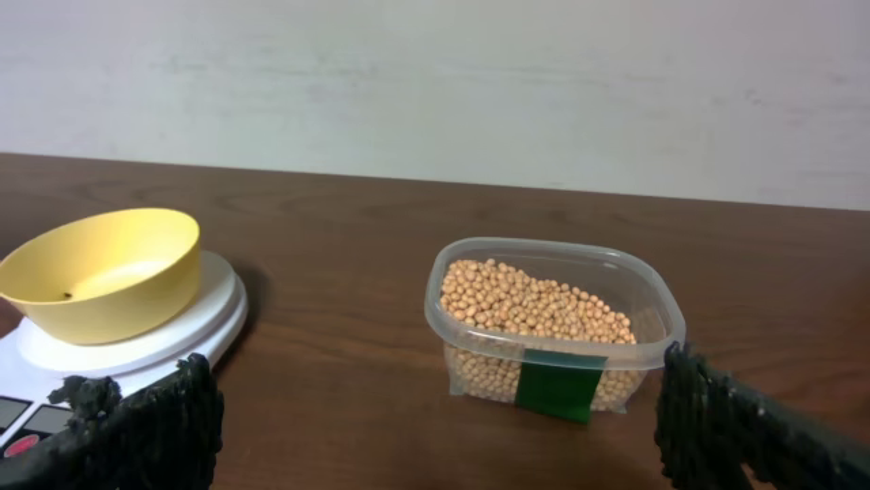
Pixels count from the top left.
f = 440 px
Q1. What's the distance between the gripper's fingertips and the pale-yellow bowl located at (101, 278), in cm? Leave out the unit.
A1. 33

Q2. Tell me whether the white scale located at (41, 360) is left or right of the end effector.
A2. left

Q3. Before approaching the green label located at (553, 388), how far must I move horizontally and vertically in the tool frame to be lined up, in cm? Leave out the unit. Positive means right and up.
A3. [+7, -12]

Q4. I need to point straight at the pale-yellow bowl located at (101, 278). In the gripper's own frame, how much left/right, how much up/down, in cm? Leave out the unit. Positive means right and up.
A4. [-24, -9]

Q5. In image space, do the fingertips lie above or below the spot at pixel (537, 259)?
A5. below

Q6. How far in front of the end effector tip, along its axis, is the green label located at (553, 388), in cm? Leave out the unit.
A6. 13

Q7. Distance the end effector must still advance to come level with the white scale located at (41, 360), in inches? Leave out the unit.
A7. 6

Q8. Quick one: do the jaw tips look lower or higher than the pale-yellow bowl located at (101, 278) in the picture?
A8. lower

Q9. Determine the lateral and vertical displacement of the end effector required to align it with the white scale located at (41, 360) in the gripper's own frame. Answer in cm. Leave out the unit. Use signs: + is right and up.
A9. [-25, -11]

